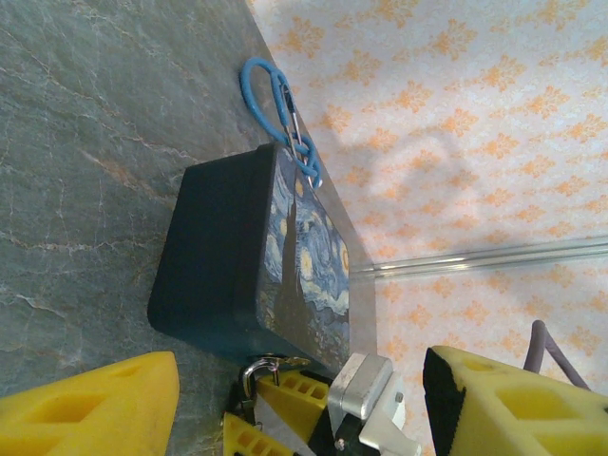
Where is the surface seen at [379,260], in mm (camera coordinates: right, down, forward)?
(206, 82, 962)

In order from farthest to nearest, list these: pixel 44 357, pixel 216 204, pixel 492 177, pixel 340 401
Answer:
1. pixel 492 177
2. pixel 216 204
3. pixel 340 401
4. pixel 44 357

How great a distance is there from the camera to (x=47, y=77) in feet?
0.593

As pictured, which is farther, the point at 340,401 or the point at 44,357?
the point at 340,401

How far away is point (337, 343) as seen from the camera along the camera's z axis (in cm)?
30.6

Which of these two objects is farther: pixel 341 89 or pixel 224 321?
pixel 341 89

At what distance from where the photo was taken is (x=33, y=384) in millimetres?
154

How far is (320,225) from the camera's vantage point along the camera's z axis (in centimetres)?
30.5

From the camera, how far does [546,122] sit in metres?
0.584

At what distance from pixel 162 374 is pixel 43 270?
119 millimetres

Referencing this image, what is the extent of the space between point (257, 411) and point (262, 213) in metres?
0.181

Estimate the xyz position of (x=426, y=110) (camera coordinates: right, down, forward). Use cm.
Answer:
(19.9, -18.5, 58.3)

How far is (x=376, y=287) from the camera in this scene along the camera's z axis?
3.196 feet

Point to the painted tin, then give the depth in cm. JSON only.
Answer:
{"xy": [218, 256], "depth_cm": 21.5}

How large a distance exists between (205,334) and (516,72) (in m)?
0.550

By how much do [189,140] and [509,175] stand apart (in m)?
0.621

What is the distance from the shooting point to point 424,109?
1.909 feet

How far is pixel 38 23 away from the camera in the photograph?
0.181m

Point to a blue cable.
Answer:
[280,104]
